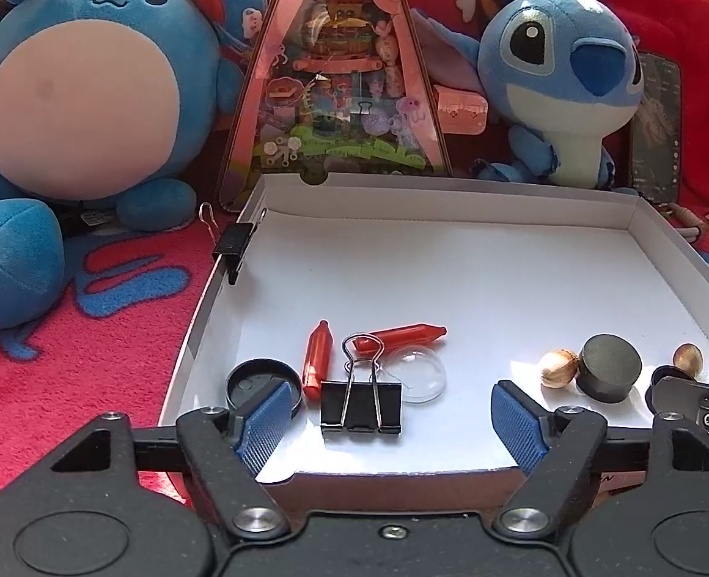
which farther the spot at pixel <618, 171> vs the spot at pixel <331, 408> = The spot at pixel <618, 171>
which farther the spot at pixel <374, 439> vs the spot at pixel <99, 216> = The spot at pixel <99, 216>
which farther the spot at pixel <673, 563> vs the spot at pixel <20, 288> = The spot at pixel <20, 288>
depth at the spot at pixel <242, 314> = 0.239 meters
